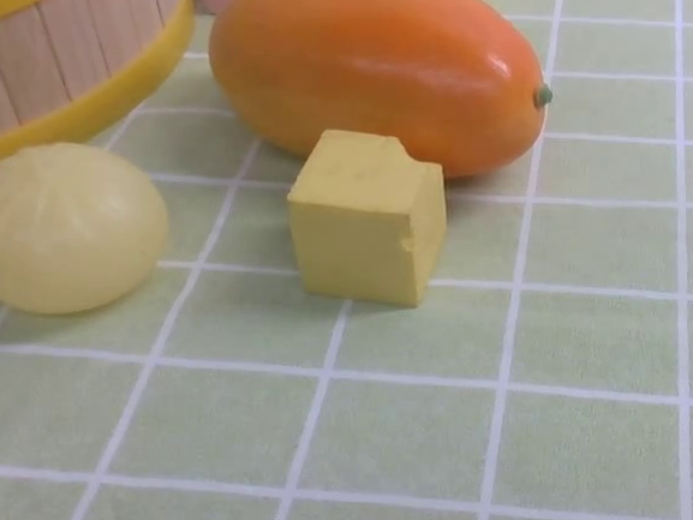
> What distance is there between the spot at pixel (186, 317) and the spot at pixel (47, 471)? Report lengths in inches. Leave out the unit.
2.3
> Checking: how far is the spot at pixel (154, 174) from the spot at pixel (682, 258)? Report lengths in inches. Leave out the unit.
6.9
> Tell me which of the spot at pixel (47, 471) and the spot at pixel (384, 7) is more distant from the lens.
spot at pixel (384, 7)
